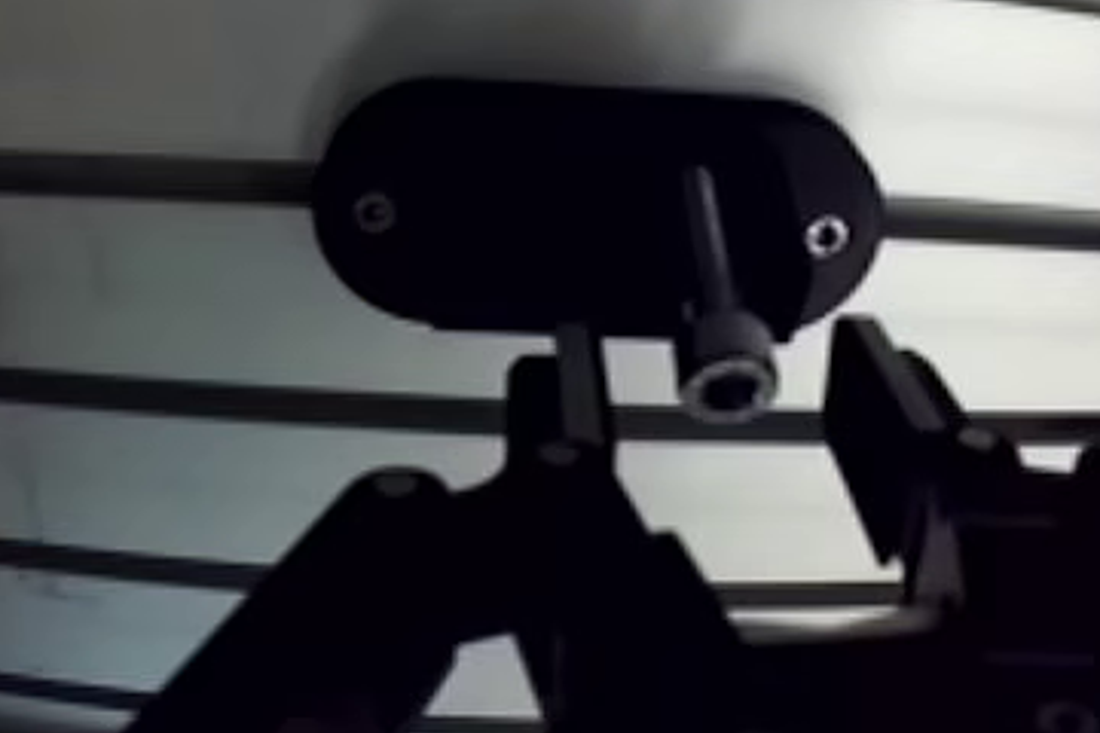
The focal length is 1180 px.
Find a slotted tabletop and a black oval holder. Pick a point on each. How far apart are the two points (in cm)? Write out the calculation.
Slotted tabletop: pixel (142, 35), depth ≈ 20.2 cm
Black oval holder: pixel (508, 212), depth ≈ 20.5 cm
Gap in the image plane ≈ 7.4 cm
Depth gap = 20.5 − 20.2 = 0.3 cm
Distance = √(gap in the image plane² + depth gap²) = √(7.4² + 0.3²) = 7.4 cm
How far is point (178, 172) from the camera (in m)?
0.220
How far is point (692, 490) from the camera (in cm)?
25.1
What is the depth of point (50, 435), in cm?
24.2
